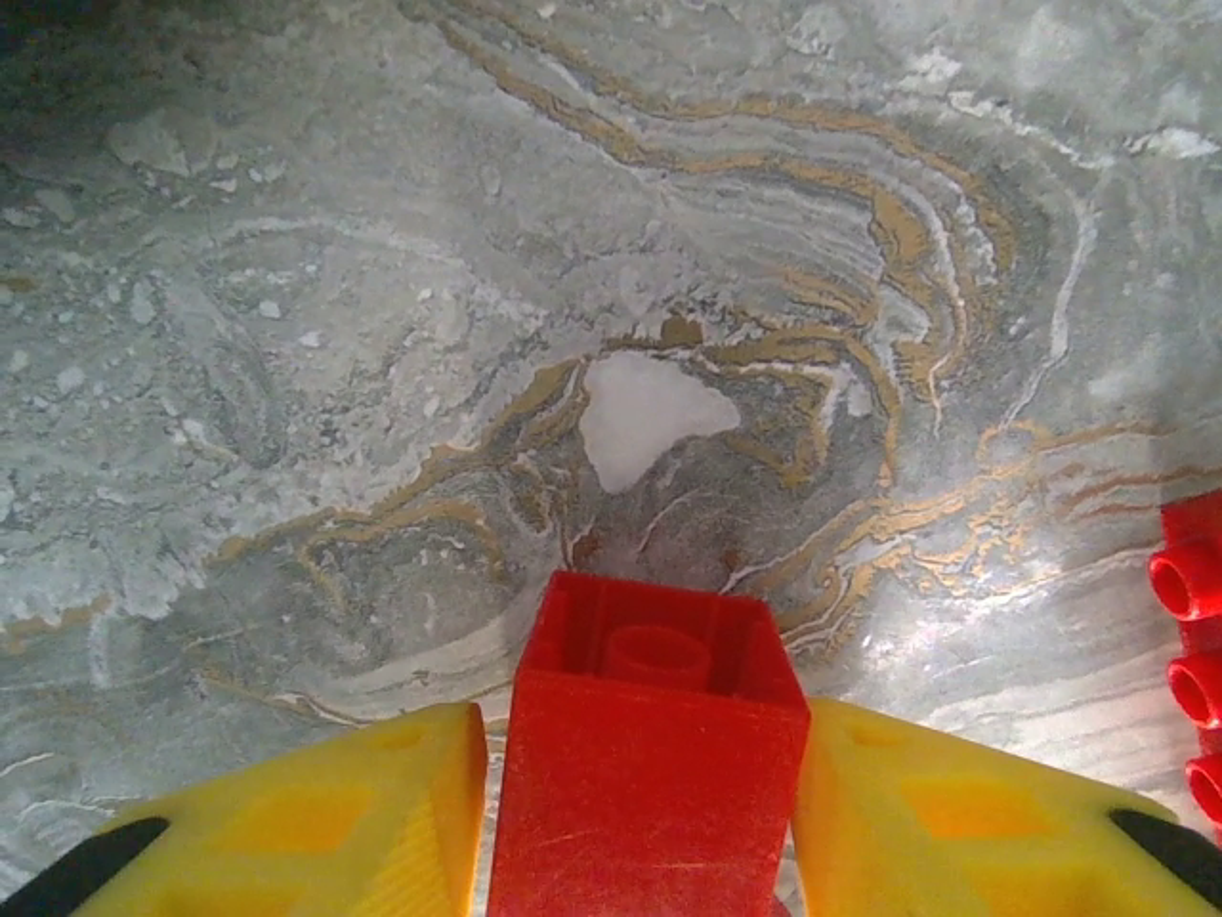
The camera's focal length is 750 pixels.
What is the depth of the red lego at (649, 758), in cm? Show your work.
True size ≈ 3.1 cm
Edge pixels: (506, 741), (796, 777)
Apparent size = √((796 - 506)² + (777 - 741)²) = 292 px
Distance from the camera = focal length × true size / apparent size = 750 × 3.1 / 292 = 8.0 cm
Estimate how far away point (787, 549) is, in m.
0.107
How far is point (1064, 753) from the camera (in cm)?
11.2
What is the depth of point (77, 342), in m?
0.105
